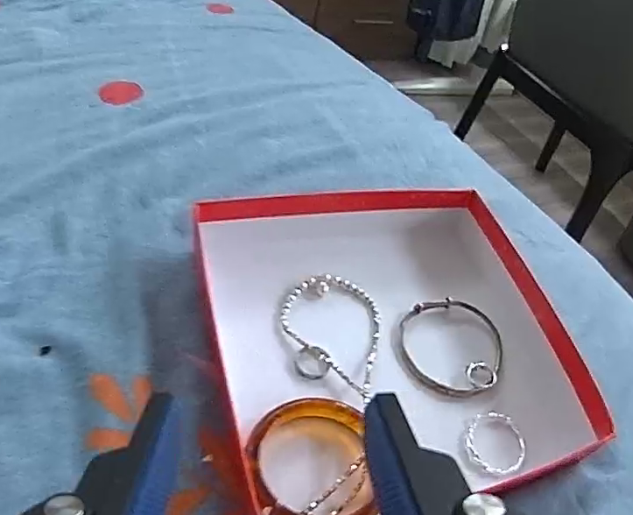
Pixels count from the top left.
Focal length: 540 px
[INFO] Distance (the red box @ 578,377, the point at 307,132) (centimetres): 30.4
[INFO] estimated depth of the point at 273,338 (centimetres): 30.9
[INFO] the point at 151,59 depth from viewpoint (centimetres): 54.8
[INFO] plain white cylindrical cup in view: No
